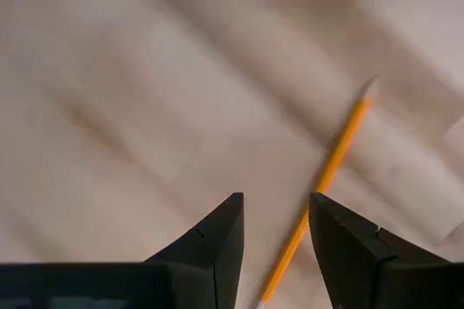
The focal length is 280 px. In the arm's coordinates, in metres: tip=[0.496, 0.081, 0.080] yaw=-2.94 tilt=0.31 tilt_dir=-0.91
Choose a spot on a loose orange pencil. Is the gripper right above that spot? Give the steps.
Loose orange pencil: pixel (326, 177)
Going straight down, the gripper lands at: (287, 173)
Offset right in the picture ≈ 0.025 m
Offset up in the picture ≈ -0.002 m
Picture right, in the arm's axes = (cos(yaw), sin(yaw)) = (cos(-2.94), sin(-2.94)) = (-0.980, -0.200)
Picture up, in the arm's axes = (-sin(yaw), cos(yaw)) = (0.200, -0.980)
Move = offset right · picture right + offset up · picture up = 0.025 · (-0.980, -0.200) + (-0.002) · (0.200, -0.980) = (-0.025, -0.003) m
Target = tip + move = (0.496, 0.081) + (-0.025, -0.003) = (0.471, 0.078) m
Distance to move = √((-0.025)² + (-0.003)²) = 0.025 m
Lined up (within 0.02 m)? 0.025 ≥ 0.02, so no
